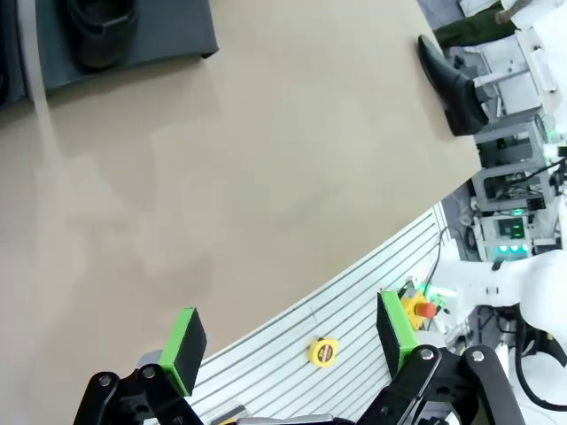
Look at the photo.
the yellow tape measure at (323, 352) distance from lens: 62.0 cm
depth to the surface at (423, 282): 80.9 cm
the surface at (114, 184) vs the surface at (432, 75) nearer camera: the surface at (114, 184)
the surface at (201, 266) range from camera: 39.2 cm
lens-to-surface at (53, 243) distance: 30.2 cm
